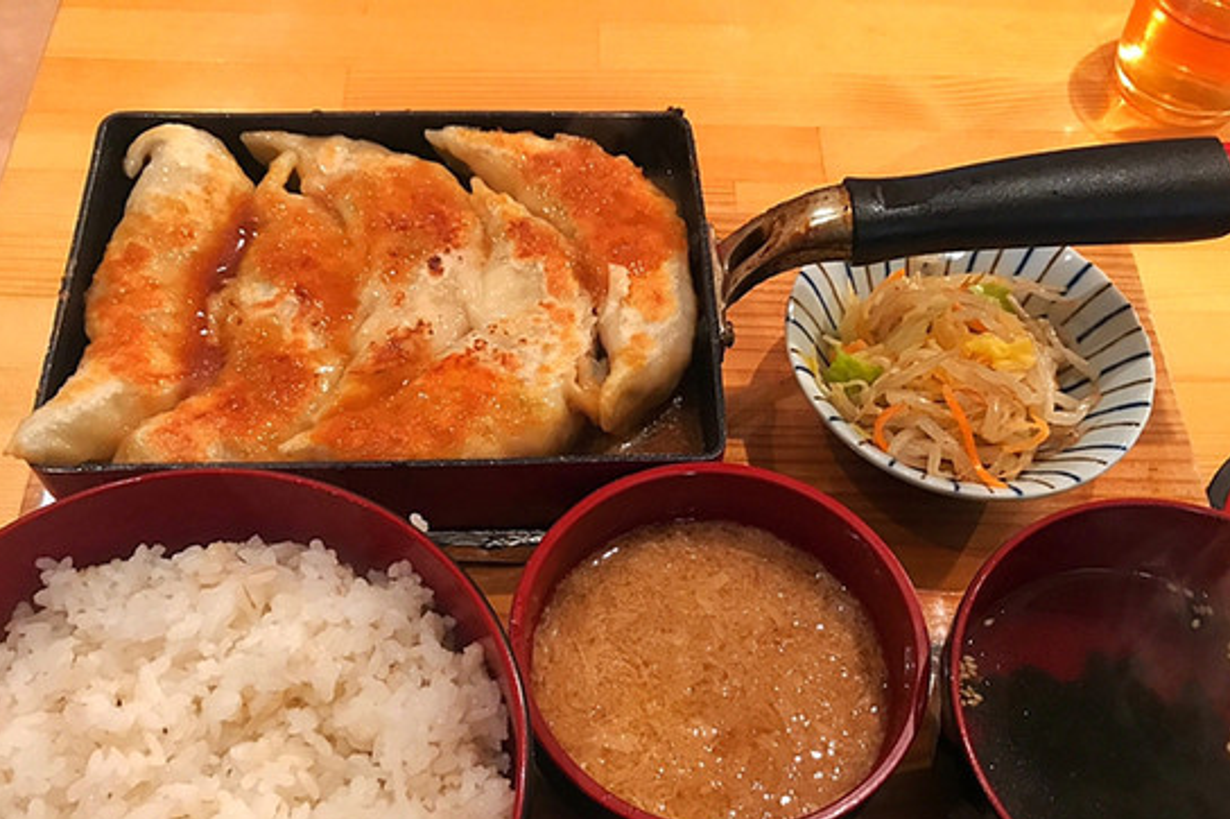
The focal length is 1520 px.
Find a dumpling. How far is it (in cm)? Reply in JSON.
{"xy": [145, 297], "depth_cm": 41.5}
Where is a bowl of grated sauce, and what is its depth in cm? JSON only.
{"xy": [717, 654], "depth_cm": 36.8}
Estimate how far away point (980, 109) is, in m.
0.553
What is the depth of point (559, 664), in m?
0.363
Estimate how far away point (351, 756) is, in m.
0.342
